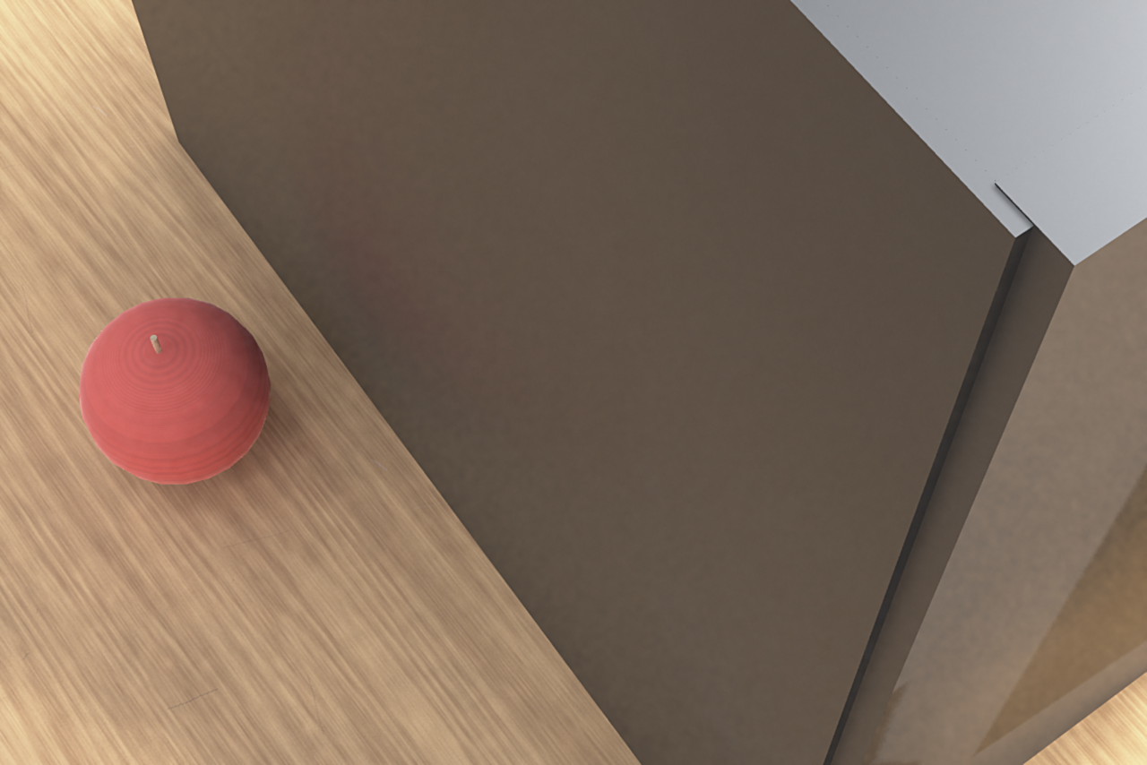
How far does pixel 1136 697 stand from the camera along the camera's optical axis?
2.481 feet

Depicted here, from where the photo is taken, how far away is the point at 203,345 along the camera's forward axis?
0.755 m

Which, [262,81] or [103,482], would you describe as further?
[103,482]

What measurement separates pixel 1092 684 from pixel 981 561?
11.96 inches

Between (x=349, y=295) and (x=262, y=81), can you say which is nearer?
(x=262, y=81)

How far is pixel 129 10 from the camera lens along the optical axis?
906mm

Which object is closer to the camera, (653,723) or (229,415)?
(653,723)

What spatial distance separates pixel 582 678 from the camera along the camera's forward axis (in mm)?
753

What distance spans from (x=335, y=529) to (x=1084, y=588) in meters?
0.356

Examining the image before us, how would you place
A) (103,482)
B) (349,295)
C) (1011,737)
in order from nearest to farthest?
(1011,737)
(349,295)
(103,482)

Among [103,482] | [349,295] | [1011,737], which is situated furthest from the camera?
[103,482]

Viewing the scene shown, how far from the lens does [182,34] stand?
73.4cm

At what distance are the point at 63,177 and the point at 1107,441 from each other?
58.5cm

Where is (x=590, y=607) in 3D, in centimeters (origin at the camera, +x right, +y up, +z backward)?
(0.6, -7.6, -67.1)

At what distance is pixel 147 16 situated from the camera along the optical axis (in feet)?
2.540

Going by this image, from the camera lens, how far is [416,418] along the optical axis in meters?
0.753

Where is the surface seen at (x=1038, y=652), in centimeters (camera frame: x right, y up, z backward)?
(12.8, -7.5, -55.1)

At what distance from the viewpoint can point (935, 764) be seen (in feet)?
1.959

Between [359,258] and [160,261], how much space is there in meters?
0.194

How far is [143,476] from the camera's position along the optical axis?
30.24 inches

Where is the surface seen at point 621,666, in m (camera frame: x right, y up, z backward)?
(0.016, -0.097, -0.681)

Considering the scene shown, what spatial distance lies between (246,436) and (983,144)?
1.682 feet

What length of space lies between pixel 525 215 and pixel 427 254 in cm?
11.2
